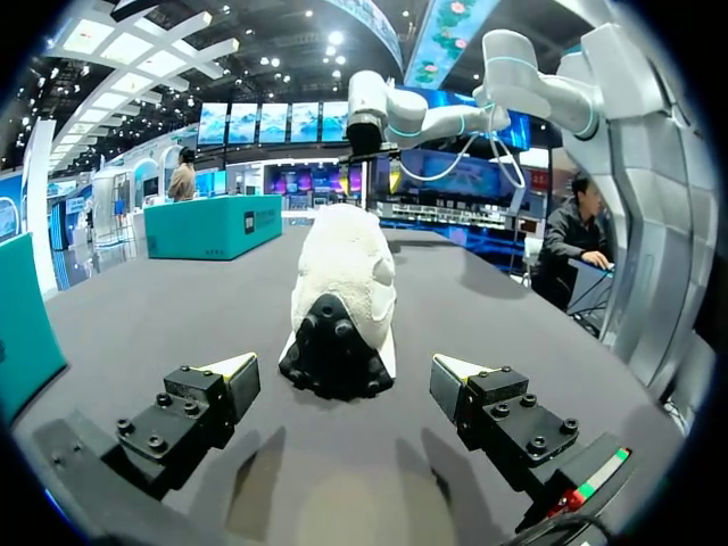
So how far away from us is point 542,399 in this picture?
~0.13 m.

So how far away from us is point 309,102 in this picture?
~4.39 m.

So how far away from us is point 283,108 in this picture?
~4.40 m.

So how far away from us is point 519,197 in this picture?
~1.98 m.

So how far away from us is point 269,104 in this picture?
~4.31 m.

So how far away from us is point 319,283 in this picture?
~0.14 m.

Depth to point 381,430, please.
~0.13 m.

